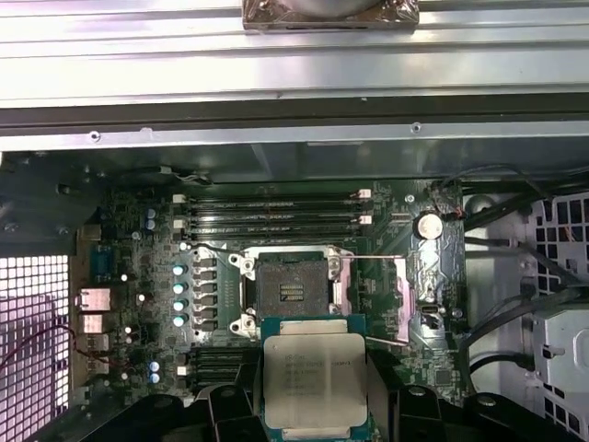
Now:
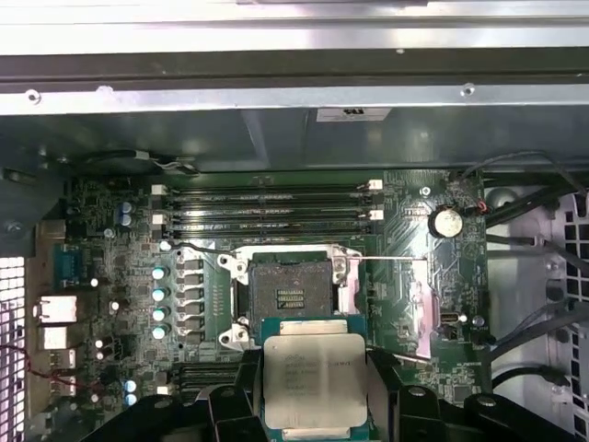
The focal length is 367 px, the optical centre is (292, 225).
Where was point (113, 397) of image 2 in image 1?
[139, 376]
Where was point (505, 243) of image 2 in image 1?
[484, 244]
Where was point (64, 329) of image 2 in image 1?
[100, 316]
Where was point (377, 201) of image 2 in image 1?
[367, 207]
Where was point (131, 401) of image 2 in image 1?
[155, 380]
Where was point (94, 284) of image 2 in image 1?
[124, 278]
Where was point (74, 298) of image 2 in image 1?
[108, 291]
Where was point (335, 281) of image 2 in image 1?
[330, 277]
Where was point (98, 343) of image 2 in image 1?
[127, 330]
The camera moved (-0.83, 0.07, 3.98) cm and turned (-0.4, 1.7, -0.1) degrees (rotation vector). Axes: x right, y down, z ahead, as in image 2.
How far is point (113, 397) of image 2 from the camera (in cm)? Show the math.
In image 1: (139, 376)
Lens distortion: small
With the camera's turn undone = (139, 376) rotated by (0.4, -1.7, 0.1) degrees = (126, 375)
Parallax in y = 375 - 397 = -22 px
Pixels from centre = 375 - 225 = 150 px
Depth = (focal length * move down - pixels from centre * move ahead) / parallax = (367 * 0.07 - 150 * 3.98) / (-22) = (25.69 - 597) / (-22) = -571.31 / (-22) = 26.0 cm
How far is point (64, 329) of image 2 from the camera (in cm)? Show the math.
In image 1: (100, 316)
Lens distortion: small
With the camera's turn undone = (100, 316) rotated by (0.4, -1.7, 0.1) degrees = (86, 314)
Parallax in x = 86 - 64 = 22 px
Pixels from centre = 86 - 292 = -206 px
Depth = (focal length * move right - pixels from centre * move ahead) / parallax = (367 * (-0.83) - (-206) * 3.98) / 22 = (-304.61 - (-819.88)) / 22 = 515.27 / 22 = 23.4 cm
